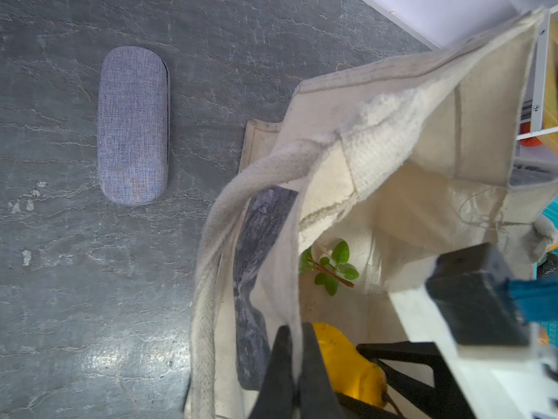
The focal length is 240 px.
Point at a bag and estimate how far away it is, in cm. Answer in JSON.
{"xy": [385, 166], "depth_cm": 8.6}
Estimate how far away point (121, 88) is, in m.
0.244
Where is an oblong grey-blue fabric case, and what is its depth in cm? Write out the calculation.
Position in the image: (133, 102)
Endpoints: (132, 205), (133, 46)
Size in pixels = sqrt((133 - 132)^2 + (205 - 46)^2) = 159 px
True size ≈ 15.8 cm
Depth = focal length * true size / size in pixels = 240 * 15.8 / 159 = 23.8 cm
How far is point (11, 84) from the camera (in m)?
0.232
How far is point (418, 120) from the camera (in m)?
0.082
